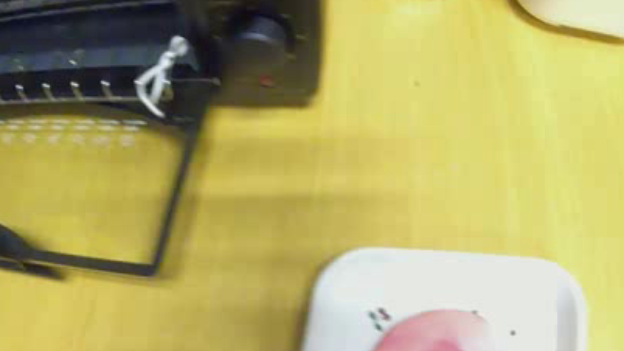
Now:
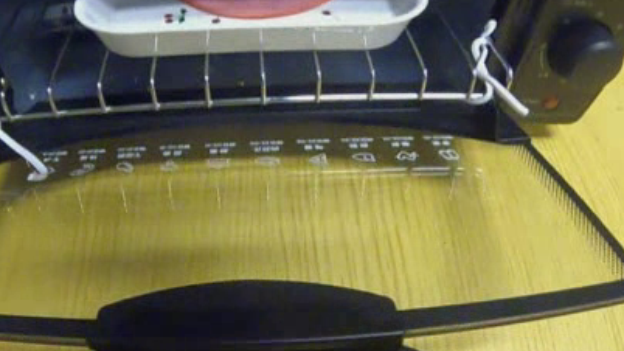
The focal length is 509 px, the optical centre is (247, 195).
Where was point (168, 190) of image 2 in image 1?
[6, 143]
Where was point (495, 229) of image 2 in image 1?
[188, 185]
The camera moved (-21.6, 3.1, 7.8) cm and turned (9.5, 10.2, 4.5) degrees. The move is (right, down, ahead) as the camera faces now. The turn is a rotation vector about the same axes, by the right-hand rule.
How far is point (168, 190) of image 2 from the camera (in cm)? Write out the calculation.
In image 1: (6, 143)
Lens distortion: too large to triangulate
Depth by eye ≈ 25.4 cm
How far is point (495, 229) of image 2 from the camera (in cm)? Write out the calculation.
In image 1: (188, 185)
Lens distortion: too large to triangulate
Depth by eye ≈ 23.1 cm
